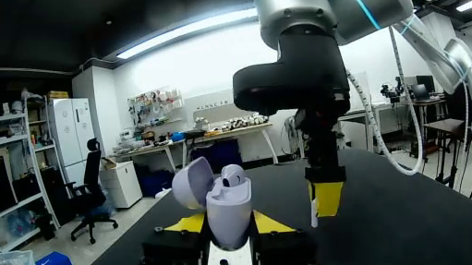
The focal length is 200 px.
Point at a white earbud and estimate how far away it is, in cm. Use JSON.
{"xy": [232, 174], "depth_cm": 11.3}
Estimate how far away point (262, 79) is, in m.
0.167
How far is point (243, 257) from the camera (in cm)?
23.8
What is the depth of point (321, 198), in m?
0.151
